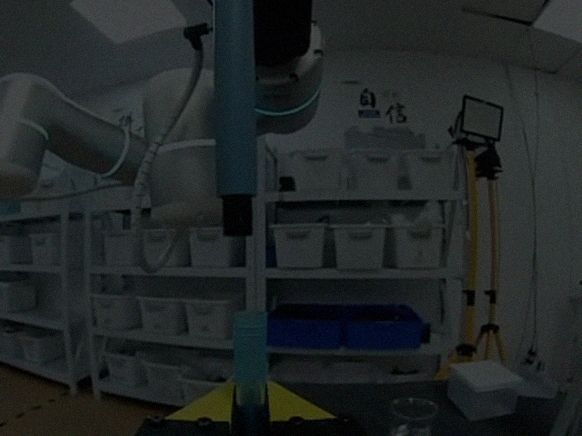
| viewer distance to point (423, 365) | 2.02 m |
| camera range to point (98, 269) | 2.01 m |
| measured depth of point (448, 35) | 2.17 m |
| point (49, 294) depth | 2.55 m |
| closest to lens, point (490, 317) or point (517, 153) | Point (490, 317) |
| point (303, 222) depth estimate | 2.33 m |
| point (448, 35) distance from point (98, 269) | 3.01 m |
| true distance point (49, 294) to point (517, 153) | 4.16 m |
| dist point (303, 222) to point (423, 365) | 1.26 m |
